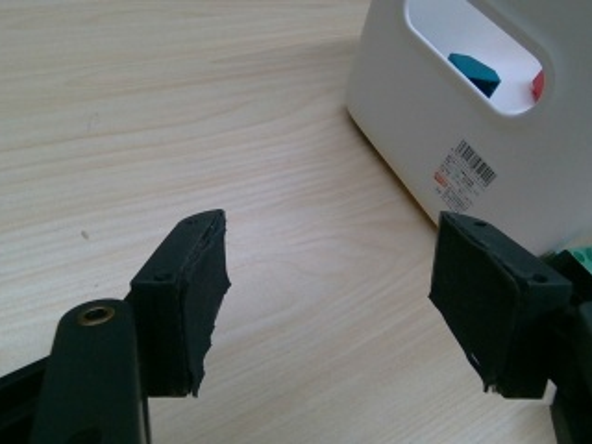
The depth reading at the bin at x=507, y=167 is 178 mm.
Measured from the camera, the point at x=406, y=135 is 229 mm away.
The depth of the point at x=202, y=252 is 81 mm.
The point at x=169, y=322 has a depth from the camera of 70 mm.
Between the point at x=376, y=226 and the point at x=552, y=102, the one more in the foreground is the point at x=552, y=102.
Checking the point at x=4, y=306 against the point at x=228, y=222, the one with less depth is the point at x=4, y=306.
